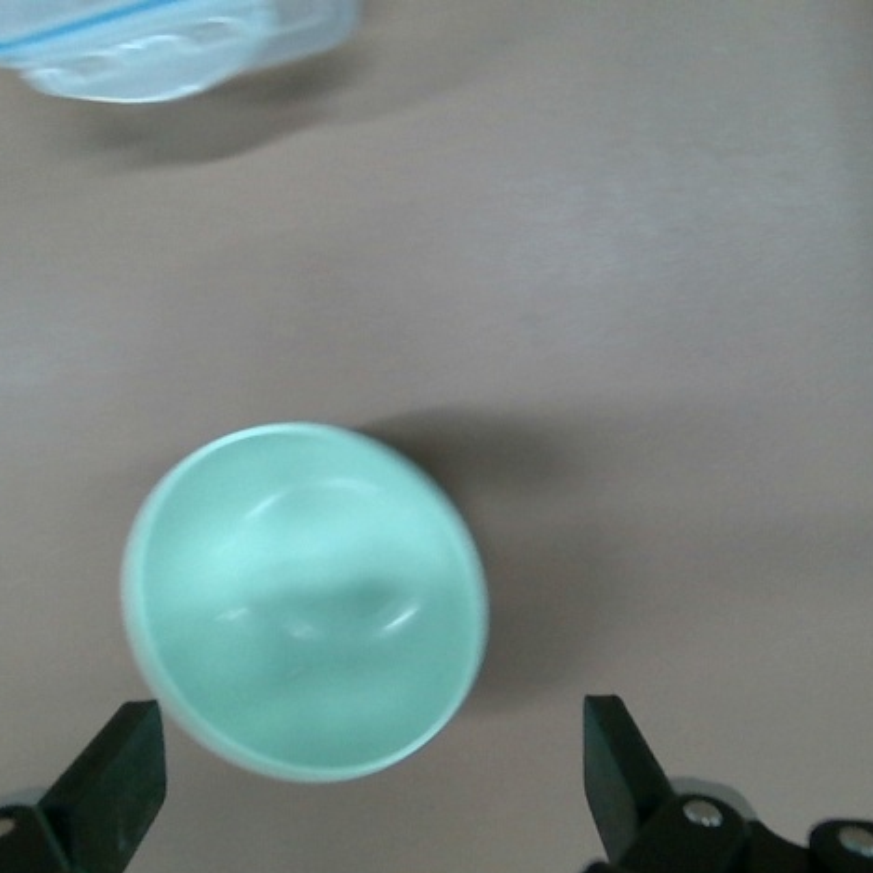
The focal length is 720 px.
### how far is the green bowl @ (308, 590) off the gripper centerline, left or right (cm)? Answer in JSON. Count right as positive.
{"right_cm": -3.6}

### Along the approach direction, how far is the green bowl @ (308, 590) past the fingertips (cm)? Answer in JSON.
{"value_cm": 14.3}

